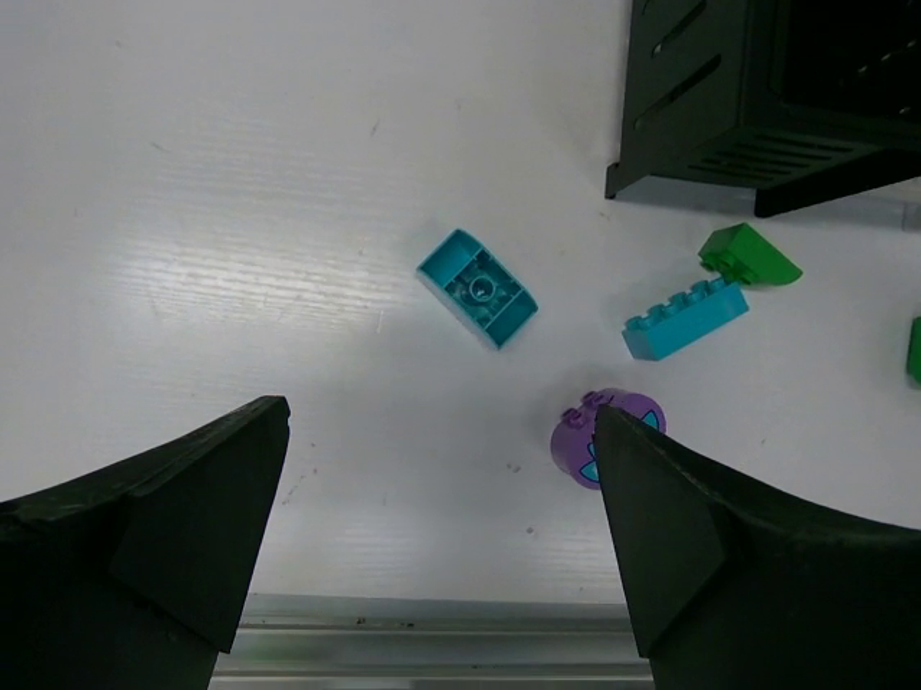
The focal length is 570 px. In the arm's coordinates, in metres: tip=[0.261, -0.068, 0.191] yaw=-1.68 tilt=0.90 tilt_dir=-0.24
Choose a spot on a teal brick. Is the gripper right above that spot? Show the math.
Teal brick: at (478, 288)
Where the gripper would land: (401, 381)
Offset right in the image: about 0.038 m
Offset up in the image: about 0.050 m
Image right, in the arm's axes = (cos(yaw), sin(yaw)) = (cos(-1.68), sin(-1.68)) = (-0.109, -0.994)
Image up, in the arm's axes = (-sin(yaw), cos(yaw)) = (0.994, -0.109)
Move = offset right * image right + offset up * image up = 0.038 * (-0.109, -0.994) + 0.050 * (0.994, -0.109) = (0.046, -0.043) m
Goal = tip + move = (0.261, -0.068) + (0.046, -0.043) = (0.307, -0.111) m
Distance to move = sqrt(0.046^2 + (-0.043)^2) = 0.063 m
Lined up (within 0.02 m)? 0.063 >= 0.02, so no
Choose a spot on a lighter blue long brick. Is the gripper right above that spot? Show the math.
Lighter blue long brick: at (687, 318)
Where the gripper would land: (401, 381)
Offset right in the image: about 0.158 m
Offset up in the image: about 0.037 m
Image right, in the arm's axes = (cos(yaw), sin(yaw)) = (cos(-1.68), sin(-1.68)) = (-0.109, -0.994)
Image up, in the arm's axes = (-sin(yaw), cos(yaw)) = (0.994, -0.109)
Move = offset right * image right + offset up * image up = 0.158 * (-0.109, -0.994) + 0.037 * (0.994, -0.109) = (0.020, -0.161) m
Goal = tip + move = (0.261, -0.068) + (0.020, -0.161) = (0.281, -0.229) m
Distance to move = sqrt(0.020^2 + (-0.161)^2) = 0.162 m
Lined up (within 0.02 m)? 0.162 >= 0.02, so no
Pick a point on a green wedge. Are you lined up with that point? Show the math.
Green wedge: at (749, 258)
Where the gripper would land: (401, 381)
Offset right in the image: about 0.195 m
Offset up in the image: about 0.073 m
Image right, in the arm's axes = (cos(yaw), sin(yaw)) = (cos(-1.68), sin(-1.68)) = (-0.109, -0.994)
Image up, in the arm's axes = (-sin(yaw), cos(yaw)) = (0.994, -0.109)
Move = offset right * image right + offset up * image up = 0.195 * (-0.109, -0.994) + 0.073 * (0.994, -0.109) = (0.051, -0.202) m
Goal = tip + move = (0.261, -0.068) + (0.051, -0.202) = (0.312, -0.270) m
Distance to move = sqrt(0.051^2 + (-0.202)^2) = 0.208 m
Lined up (within 0.02 m)? 0.208 >= 0.02, so no
